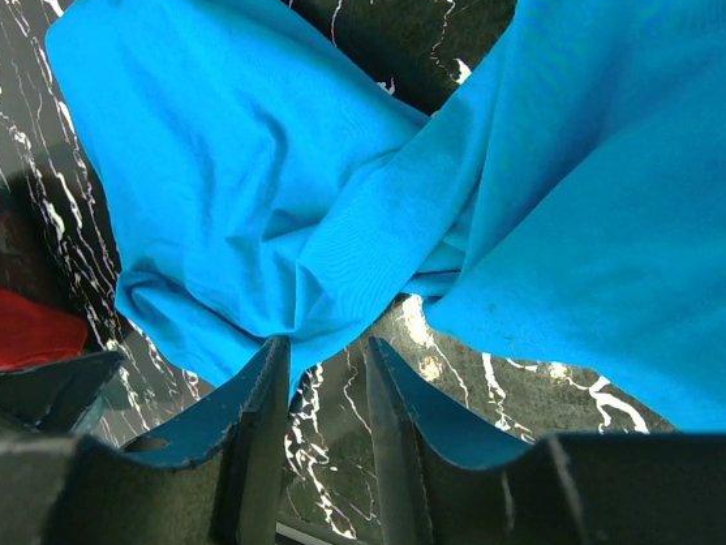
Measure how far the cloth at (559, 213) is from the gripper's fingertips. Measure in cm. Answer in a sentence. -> The distance from the fingertips to the cloth at (559, 213) is 8.1 centimeters.
